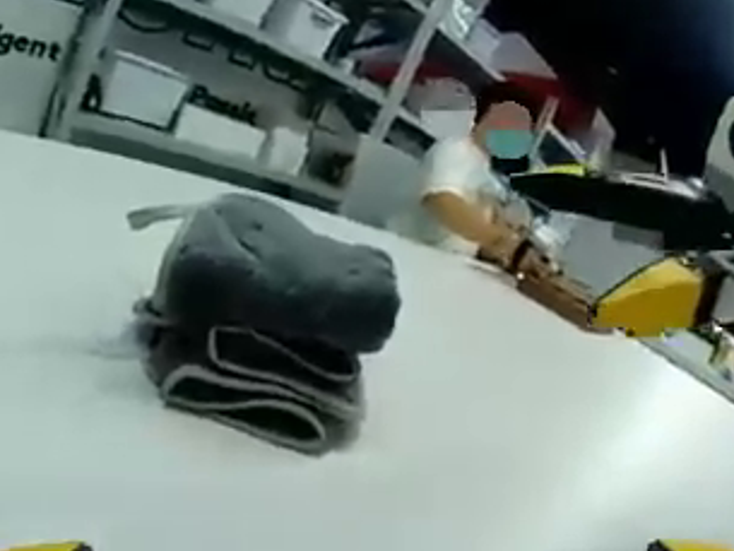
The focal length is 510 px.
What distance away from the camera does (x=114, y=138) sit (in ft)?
7.322

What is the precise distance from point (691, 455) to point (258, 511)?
637 millimetres

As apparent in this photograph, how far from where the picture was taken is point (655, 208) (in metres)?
0.267

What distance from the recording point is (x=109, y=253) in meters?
0.385

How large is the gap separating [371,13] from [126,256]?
9.882 feet

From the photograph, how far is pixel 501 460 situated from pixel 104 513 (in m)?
0.265

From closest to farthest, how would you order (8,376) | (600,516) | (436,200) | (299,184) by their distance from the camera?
(8,376) → (600,516) → (436,200) → (299,184)

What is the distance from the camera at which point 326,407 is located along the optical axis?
9.97 inches

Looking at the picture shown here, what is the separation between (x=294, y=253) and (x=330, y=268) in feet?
0.066

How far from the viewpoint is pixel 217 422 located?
9.30 inches

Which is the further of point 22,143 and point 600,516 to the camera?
point 22,143

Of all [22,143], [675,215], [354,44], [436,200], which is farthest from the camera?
[354,44]

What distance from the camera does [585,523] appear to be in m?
0.285

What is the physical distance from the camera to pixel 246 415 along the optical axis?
246 millimetres

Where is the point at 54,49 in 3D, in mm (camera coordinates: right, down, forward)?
(-1443, -1098, 1887)

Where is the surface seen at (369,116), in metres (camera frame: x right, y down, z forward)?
(0.016, -1.054, 3.268)

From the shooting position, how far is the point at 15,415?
16.8 centimetres

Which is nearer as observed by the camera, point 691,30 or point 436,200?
point 436,200

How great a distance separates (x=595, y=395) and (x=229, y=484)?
1.903ft

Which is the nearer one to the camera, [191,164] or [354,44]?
[191,164]

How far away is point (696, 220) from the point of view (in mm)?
251

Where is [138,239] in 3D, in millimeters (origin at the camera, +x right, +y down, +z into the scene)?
(-215, -38, 448)

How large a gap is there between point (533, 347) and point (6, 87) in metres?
2.396
